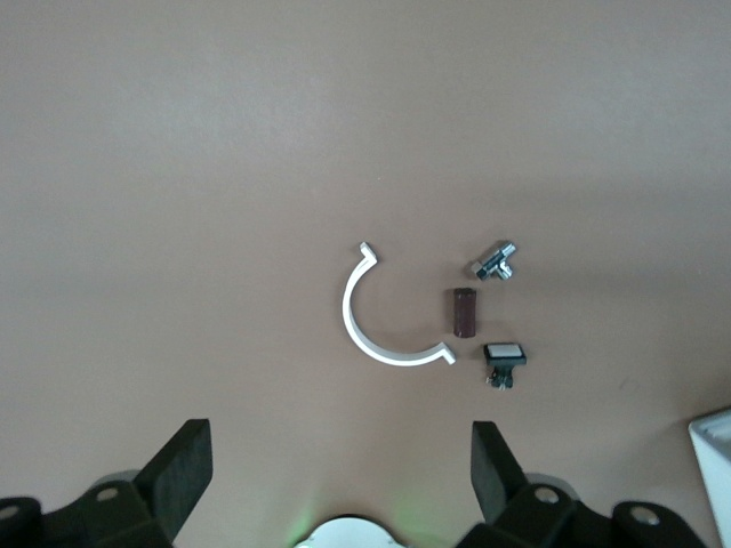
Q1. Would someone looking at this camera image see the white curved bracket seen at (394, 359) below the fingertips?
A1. no

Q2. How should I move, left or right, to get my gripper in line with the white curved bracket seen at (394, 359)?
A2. right

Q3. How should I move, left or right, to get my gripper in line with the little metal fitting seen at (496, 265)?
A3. right

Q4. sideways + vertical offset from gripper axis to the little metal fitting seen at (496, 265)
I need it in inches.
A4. right 6.6 in; up 1.8 in

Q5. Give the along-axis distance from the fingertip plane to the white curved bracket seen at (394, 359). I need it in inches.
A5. approximately 17.1 in

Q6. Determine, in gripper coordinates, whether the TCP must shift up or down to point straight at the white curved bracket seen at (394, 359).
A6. down

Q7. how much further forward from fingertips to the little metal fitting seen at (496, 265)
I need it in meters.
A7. approximately 0.396 m

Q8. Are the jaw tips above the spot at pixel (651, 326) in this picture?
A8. no

